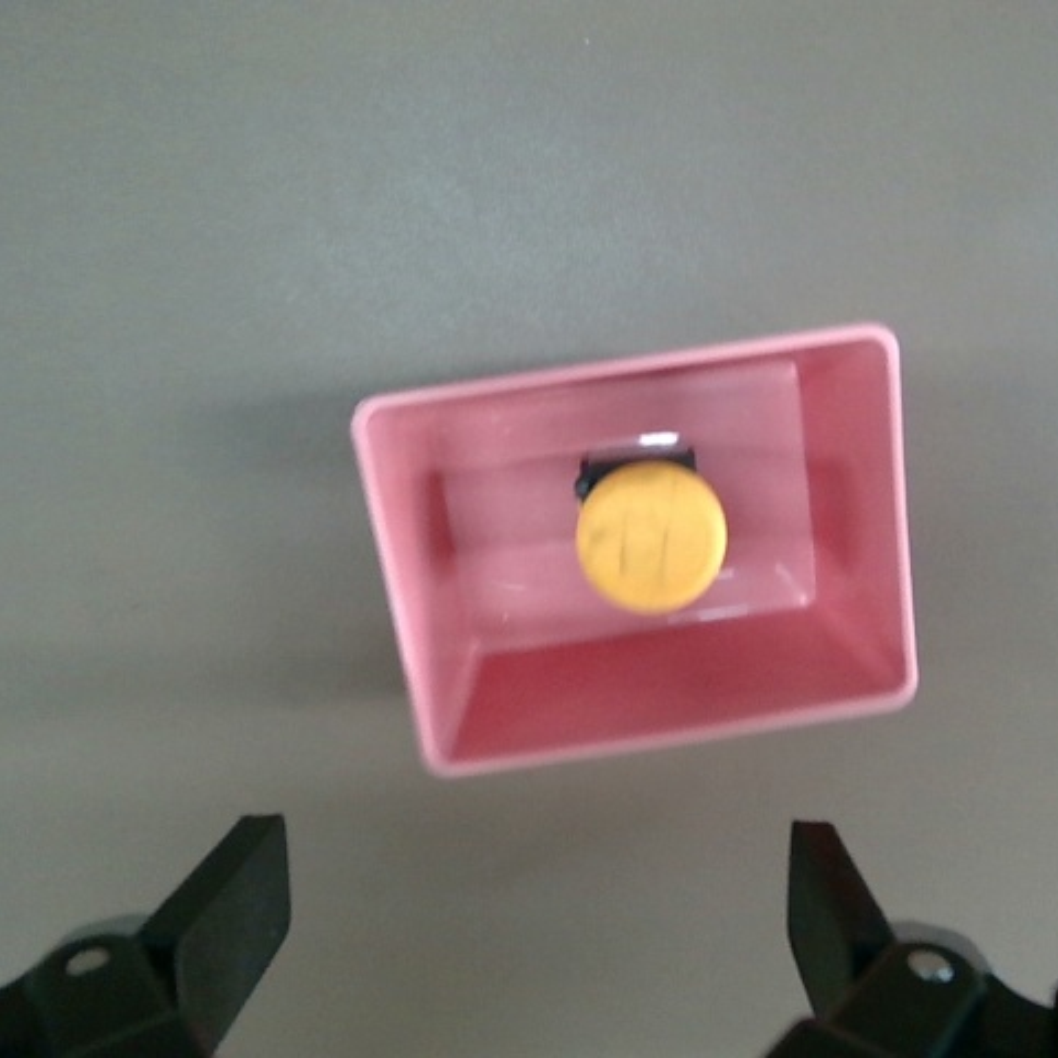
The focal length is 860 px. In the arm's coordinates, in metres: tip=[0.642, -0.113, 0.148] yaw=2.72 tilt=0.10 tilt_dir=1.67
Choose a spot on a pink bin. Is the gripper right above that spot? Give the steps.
Pink bin: pixel (525, 671)
Where the gripper would land: (549, 619)
Gap right in the picture: about -0.009 m
Gap up in the picture: about -0.013 m
Picture right, in the arm's axes = (cos(yaw), sin(yaw)) = (cos(2.72), sin(2.72)) = (-0.912, 0.409)
Picture up, in the arm's axes = (-sin(yaw), cos(yaw)) = (-0.409, -0.912)
Move = gap right * picture right + gap up * picture up = -0.009 * (-0.912, 0.409) + (-0.013) * (-0.409, -0.912) = (0.014, 0.008) m
Goal = tip + move = (0.642, -0.113) + (0.014, 0.008) = (0.656, -0.105) m
Distance to move = sqrt(0.014^2 + 0.008^2) = 0.016 m
Lined up (within 0.02 m)? 0.016 < 0.02, so yes
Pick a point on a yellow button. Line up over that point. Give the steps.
Yellow button: pixel (653, 538)
Where the gripper would land: (549, 619)
Gap right in the picture: about 0.028 m
Gap up in the picture: about 0.047 m
Picture right, in the arm's axes = (cos(yaw), sin(yaw)) = (cos(2.72), sin(2.72)) = (-0.912, 0.409)
Picture up, in the arm's axes = (-sin(yaw), cos(yaw)) = (-0.409, -0.912)
Move = gap right * picture right + gap up * picture up = 0.028 * (-0.912, 0.409) + 0.047 * (-0.409, -0.912) = (-0.045, -0.031) m
Goal = tip + move = (0.642, -0.113) + (-0.045, -0.031) = (0.597, -0.144) m
Distance to move = sqrt((-0.045)^2 + (-0.031)^2) = 0.055 m
Lined up before the move (within 0.02 m)? 0.055 >= 0.02, so no
